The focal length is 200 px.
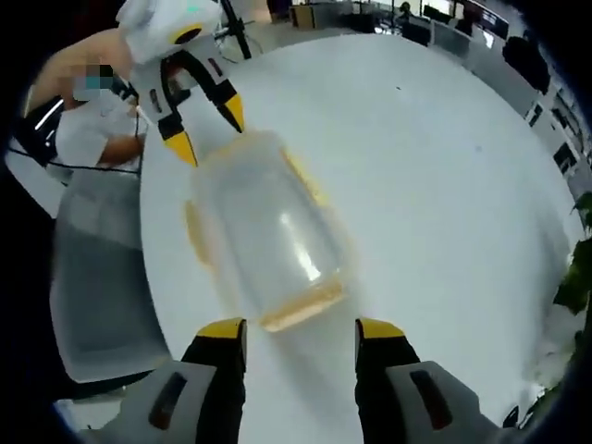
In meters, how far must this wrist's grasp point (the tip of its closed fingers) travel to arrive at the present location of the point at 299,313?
0.075

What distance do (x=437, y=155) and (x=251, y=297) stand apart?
0.332 m

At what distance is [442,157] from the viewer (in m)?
0.232

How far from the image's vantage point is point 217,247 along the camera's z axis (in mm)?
235

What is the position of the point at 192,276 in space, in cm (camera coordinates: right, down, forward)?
(-14.1, 6.4, 22.7)

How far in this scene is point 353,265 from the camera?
20.2cm

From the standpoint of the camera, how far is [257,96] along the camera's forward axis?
35.2 cm

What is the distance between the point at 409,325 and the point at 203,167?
36.8 centimetres

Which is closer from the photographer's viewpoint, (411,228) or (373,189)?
(411,228)

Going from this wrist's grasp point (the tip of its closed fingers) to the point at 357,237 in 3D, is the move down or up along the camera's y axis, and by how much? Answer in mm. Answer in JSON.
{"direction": "up", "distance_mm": 45}

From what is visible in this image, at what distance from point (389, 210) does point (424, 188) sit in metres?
0.066

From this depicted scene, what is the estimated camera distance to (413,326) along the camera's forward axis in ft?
0.548

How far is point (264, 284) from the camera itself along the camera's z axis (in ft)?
0.689

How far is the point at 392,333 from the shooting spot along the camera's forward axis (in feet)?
0.263

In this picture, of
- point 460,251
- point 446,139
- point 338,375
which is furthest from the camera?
point 446,139

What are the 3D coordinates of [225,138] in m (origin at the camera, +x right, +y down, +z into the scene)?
(-0.135, -0.163, 0.310)

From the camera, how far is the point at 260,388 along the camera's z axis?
0.166 metres

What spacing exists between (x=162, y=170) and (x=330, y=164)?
331 mm

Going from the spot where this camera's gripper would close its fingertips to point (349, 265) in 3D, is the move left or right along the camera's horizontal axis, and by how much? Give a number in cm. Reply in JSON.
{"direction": "right", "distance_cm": 4.2}

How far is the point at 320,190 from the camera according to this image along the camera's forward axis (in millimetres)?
241

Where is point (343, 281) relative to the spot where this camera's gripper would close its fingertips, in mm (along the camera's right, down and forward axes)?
(35, 1, 71)

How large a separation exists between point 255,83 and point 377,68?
31.8 cm

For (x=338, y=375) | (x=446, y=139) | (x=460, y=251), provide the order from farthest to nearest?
(x=446, y=139), (x=460, y=251), (x=338, y=375)

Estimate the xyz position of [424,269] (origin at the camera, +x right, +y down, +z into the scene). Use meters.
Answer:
(0.141, 0.047, 0.186)

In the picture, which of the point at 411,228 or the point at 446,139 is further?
the point at 446,139

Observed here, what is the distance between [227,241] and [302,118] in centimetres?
23.4

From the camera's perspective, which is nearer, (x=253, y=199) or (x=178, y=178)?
(x=253, y=199)
